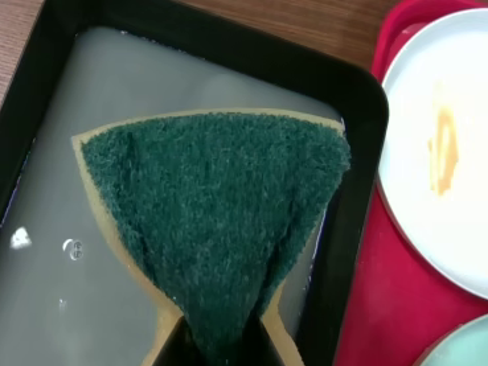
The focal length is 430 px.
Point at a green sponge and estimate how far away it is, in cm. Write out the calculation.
Location: (216, 180)
Opposite edges: (154, 282), (337, 185)
Size in the image = sqrt((337 - 154)^2 + (282 - 185)^2) = 207 px
Physical size: about 4.4 cm
Distance from the camera = focal length * physical size / size in the image = 430 * 4.4 / 207 = 9.1 cm
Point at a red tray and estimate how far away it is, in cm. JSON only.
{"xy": [407, 305], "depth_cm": 25.7}
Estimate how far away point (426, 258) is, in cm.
25.6
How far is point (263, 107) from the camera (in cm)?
26.0
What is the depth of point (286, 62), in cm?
24.1
